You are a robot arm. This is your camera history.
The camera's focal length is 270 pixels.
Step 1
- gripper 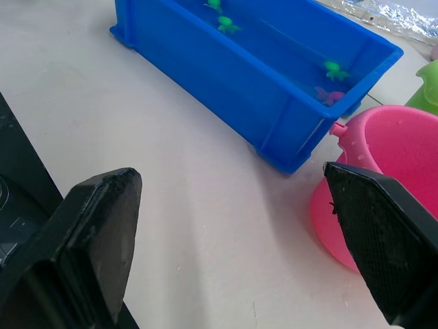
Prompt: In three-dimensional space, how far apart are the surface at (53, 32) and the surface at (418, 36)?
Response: 60.5 centimeters.

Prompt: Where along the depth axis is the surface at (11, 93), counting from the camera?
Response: 25.0 centimeters.

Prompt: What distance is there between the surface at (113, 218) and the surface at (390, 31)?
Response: 61.0 centimeters.

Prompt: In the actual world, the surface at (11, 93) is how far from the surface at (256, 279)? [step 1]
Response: 27.5 centimeters.

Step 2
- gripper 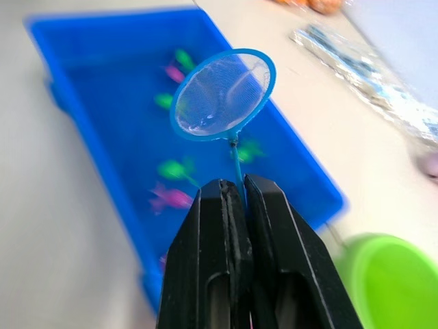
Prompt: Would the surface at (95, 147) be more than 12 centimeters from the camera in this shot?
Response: Yes.

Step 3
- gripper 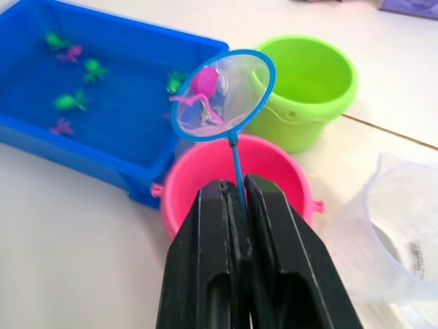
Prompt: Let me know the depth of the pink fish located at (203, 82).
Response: 18.4 centimeters.

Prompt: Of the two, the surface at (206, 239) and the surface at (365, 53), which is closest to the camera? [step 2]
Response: The surface at (206, 239).

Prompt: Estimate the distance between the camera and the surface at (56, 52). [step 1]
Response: 29.4 centimeters.

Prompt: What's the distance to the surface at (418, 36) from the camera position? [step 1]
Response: 49.7 centimeters.

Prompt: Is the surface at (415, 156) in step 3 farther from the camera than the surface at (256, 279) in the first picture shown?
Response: Yes.

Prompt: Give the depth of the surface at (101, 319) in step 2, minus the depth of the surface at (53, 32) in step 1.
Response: -11.3 centimeters.

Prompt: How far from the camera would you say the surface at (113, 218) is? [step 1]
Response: 6.8 centimeters.

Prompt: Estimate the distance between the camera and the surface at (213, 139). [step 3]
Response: 17.6 centimeters.

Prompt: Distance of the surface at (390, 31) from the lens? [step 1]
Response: 49.6 centimeters.

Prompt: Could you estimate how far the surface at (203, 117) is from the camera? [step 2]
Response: 17.7 centimeters.

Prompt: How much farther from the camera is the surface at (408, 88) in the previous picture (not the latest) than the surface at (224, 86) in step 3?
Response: 34.1 centimeters.

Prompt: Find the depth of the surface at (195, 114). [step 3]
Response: 18.1 centimeters.

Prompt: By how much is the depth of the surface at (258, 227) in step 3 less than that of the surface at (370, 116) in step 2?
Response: 38.2 centimeters.

